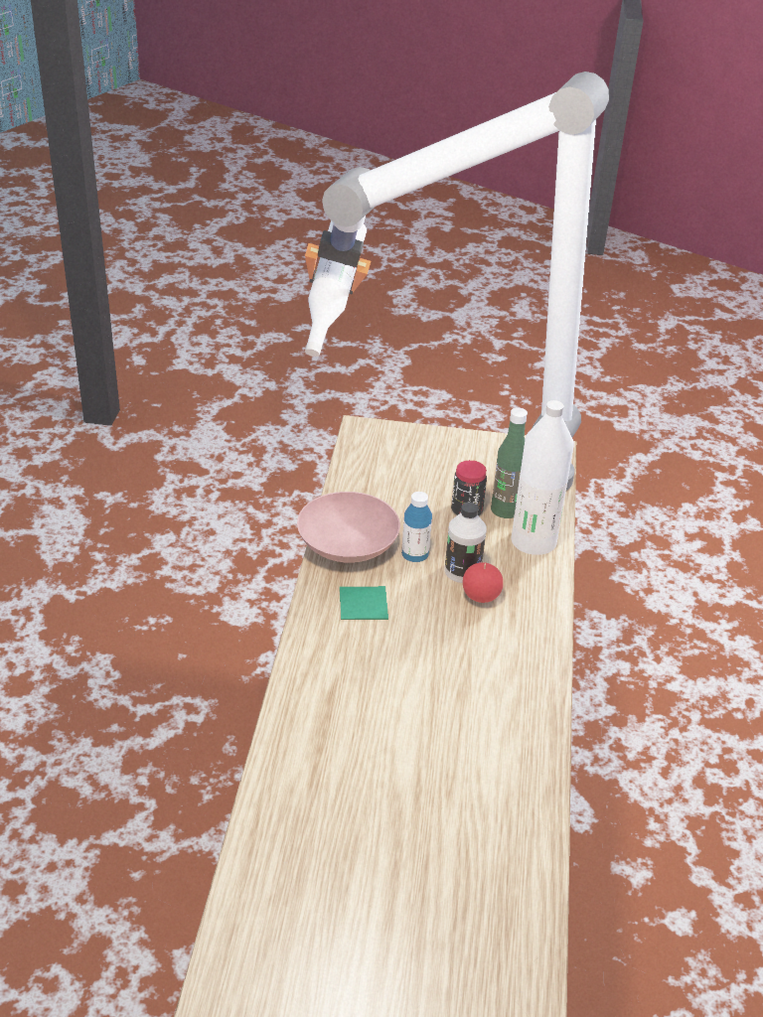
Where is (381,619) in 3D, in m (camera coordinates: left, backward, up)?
(0.001, -2.192, -0.196)

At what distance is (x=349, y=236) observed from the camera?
89.73 inches

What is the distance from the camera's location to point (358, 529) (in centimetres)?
237.9

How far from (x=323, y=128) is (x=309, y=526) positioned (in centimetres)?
351.4

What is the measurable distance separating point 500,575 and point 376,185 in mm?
719

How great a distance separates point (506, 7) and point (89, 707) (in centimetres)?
318.3

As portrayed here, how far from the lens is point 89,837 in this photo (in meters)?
2.53

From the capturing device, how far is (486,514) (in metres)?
2.44

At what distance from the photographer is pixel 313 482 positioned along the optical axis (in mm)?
3491

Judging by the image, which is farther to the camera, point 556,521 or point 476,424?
point 476,424

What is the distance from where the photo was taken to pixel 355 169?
220.0cm

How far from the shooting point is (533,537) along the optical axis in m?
2.33

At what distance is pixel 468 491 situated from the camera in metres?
2.38

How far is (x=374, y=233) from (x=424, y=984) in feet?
11.51

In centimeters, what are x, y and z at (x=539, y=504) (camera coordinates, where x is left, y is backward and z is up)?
(-29.1, -227.5, 0.8)

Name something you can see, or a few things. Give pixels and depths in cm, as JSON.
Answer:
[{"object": "jar", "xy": [469, 486], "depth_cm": 237.2}, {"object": "bowl", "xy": [348, 526], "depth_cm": 238.4}]

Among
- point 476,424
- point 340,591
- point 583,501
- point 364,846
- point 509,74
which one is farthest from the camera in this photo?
point 509,74

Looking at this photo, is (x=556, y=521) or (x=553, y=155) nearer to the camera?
(x=556, y=521)
